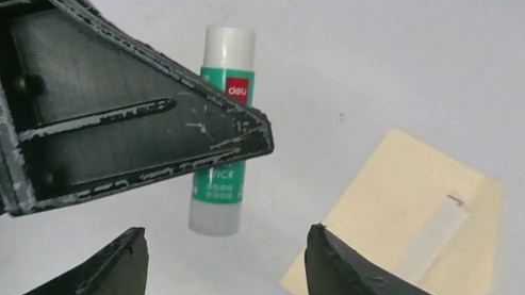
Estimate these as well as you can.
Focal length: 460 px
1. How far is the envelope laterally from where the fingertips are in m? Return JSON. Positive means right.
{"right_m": 0.188}
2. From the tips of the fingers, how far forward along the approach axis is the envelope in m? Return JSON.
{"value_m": 0.202}
